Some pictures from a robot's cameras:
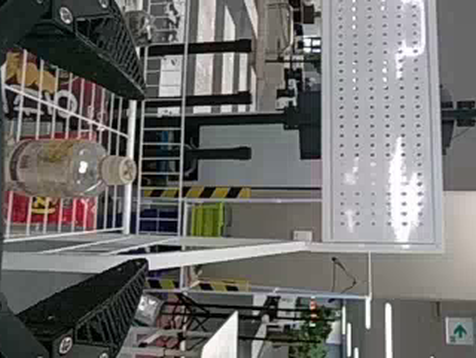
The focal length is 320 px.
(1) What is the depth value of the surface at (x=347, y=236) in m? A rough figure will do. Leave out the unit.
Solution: 0.5
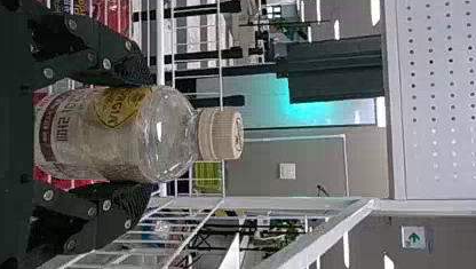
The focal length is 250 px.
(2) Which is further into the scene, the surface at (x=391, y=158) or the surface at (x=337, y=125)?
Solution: surface at (x=337, y=125)
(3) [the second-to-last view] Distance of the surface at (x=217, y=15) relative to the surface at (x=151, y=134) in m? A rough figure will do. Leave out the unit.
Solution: 2.3
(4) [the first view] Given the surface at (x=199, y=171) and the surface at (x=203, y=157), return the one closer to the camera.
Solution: surface at (x=203, y=157)
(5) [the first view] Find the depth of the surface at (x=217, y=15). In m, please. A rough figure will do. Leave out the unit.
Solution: 4.0
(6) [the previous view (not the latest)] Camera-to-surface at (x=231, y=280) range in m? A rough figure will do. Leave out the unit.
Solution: 2.1
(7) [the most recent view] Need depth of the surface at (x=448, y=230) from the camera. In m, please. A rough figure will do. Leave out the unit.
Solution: 2.4
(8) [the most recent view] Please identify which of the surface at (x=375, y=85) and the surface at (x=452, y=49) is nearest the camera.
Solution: surface at (x=452, y=49)
